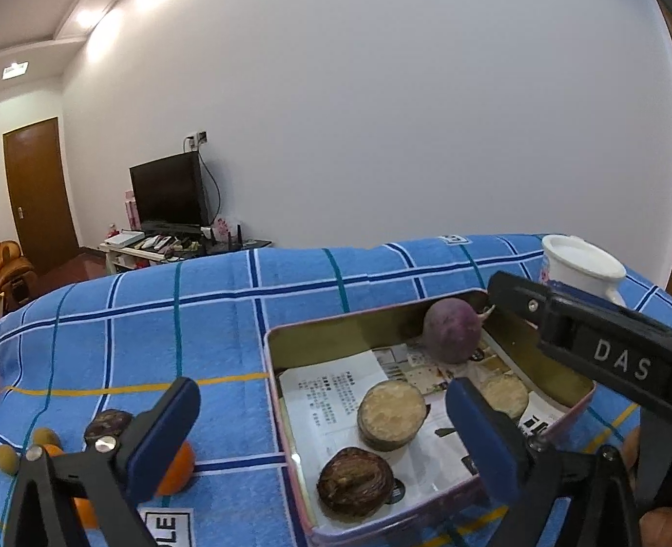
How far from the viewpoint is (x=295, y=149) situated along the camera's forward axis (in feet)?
4.232

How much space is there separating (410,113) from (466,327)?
3.507 feet

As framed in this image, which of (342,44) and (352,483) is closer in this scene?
(352,483)

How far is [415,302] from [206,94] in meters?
1.727

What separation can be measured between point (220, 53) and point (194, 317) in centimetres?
166.2

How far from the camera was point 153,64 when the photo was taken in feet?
4.623

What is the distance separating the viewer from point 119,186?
2.062 metres

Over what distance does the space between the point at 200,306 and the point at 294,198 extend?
3.976 feet

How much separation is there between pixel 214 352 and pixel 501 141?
1.141 metres

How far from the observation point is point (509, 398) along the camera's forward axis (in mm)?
148

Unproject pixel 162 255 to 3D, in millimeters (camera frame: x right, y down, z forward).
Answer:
(-967, -116, 1460)

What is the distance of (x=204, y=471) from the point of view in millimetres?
141

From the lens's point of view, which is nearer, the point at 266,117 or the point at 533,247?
the point at 533,247

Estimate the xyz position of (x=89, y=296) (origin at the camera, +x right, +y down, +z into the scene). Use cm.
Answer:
(-26.0, 1.9, 23.6)

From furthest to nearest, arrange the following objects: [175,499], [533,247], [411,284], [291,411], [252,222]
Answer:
1. [252,222]
2. [533,247]
3. [411,284]
4. [291,411]
5. [175,499]

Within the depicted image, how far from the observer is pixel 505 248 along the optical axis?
0.329m

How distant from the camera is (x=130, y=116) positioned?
5.536 feet

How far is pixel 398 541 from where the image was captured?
10.4 cm

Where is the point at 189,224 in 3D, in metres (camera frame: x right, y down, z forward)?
(-0.864, -0.305, 1.601)

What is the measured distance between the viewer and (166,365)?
21.6 centimetres

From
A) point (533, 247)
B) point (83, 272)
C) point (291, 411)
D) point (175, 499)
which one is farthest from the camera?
point (83, 272)

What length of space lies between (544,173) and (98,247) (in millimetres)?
4097

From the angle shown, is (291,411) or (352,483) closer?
(352,483)
